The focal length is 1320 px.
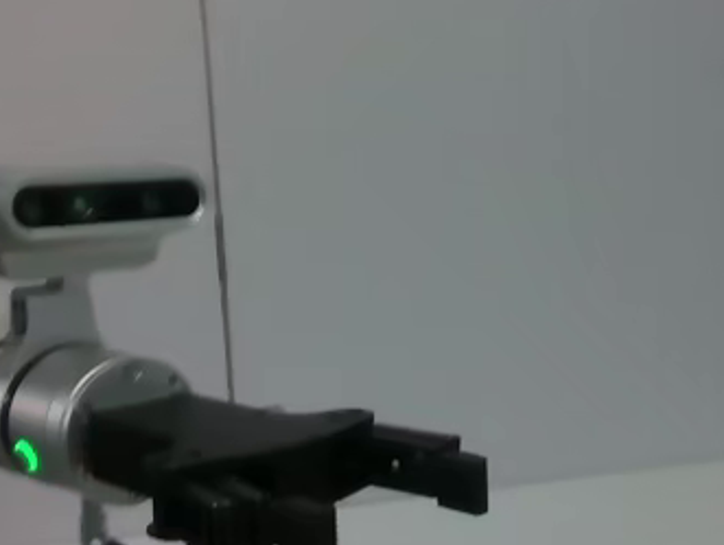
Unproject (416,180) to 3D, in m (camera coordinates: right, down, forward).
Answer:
(0.038, -0.064, 0.920)

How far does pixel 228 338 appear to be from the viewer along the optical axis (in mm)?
905

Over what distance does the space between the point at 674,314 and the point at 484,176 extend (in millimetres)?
184

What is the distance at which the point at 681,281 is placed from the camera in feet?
3.193

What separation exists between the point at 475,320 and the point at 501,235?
64mm

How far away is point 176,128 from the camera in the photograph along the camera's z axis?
881 mm

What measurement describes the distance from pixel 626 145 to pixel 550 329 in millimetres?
145

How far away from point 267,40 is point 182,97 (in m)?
0.067

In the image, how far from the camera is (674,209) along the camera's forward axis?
3.166ft

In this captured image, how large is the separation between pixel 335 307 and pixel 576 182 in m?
0.196

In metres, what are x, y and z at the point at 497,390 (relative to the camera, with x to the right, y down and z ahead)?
(0.098, 0.086, 0.951)

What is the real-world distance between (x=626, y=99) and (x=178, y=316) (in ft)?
1.155

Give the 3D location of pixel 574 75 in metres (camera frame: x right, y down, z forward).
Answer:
(0.151, -0.141, 0.934)

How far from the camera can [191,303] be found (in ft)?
2.944

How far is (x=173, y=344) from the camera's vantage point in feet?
2.944

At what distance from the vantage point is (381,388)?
0.932 m

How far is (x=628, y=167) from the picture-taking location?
0.953 m

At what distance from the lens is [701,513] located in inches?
33.24
